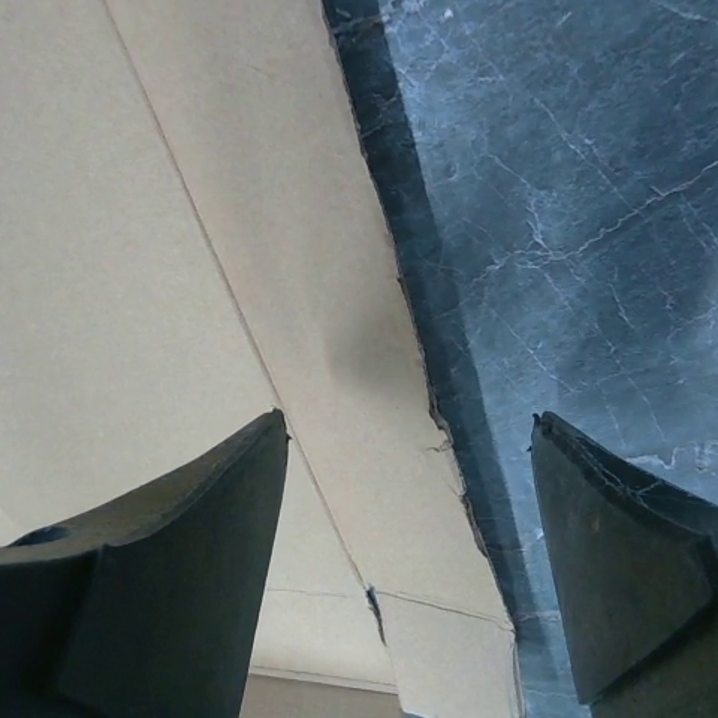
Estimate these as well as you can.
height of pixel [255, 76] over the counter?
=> 0.0 centimeters.
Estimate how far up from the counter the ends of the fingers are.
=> 2.1 centimeters.
